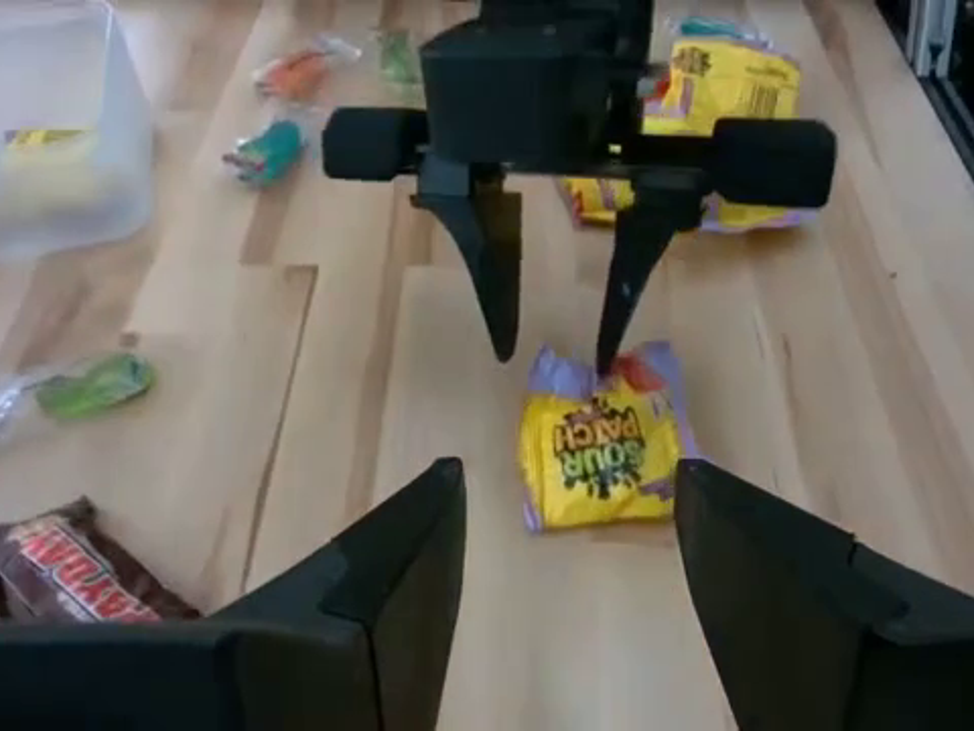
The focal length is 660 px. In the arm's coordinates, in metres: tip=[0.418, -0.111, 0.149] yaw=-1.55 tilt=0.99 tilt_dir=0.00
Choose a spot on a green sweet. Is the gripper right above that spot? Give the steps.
Green sweet: at (61, 386)
Spot straight below the gripper: (531, 680)
Gap right in the image ≈ -0.206 m
Gap up in the image ≈ 0.114 m
Image right, in the arm's axes = (cos(yaw), sin(yaw)) = (cos(-1.55), sin(-1.55)) = (0.021, -1.000)
Image up, in the arm's axes = (-sin(yaw), cos(yaw)) = (1.000, 0.021)
Move = gap right · image right + gap up · image up = -0.206 · (0.021, -1.000) + 0.114 · (1.000, 0.021) = (0.110, 0.208) m
Goal = tip + move = (0.418, -0.111) + (0.110, 0.208) = (0.528, 0.097) m
Distance to move = √(0.110² + 0.208²) = 0.235 m
Lined up (within 0.02 m)? 0.235 ≥ 0.02, so no
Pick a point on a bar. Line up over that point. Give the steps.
Bar: at (51, 569)
Spot straight below the gripper: (531, 680)
Gap right in the image ≈ -0.167 m
Gap up in the image ≈ 0.028 m
Image right, in the arm's axes = (cos(yaw), sin(yaw)) = (cos(-1.55), sin(-1.55)) = (0.021, -1.000)
Image up, in the arm's axes = (-sin(yaw), cos(yaw)) = (1.000, 0.021)
Move = gap right · image right + gap up · image up = -0.167 · (0.021, -1.000) + 0.028 · (1.000, 0.021) = (0.024, 0.168) m
Goal = tip + move = (0.418, -0.111) + (0.024, 0.168) = (0.442, 0.057) m
Distance to move = √(0.024² + 0.168²) = 0.170 m
Lined up before moving (within 0.02 m)? 0.170 ≥ 0.02, so no
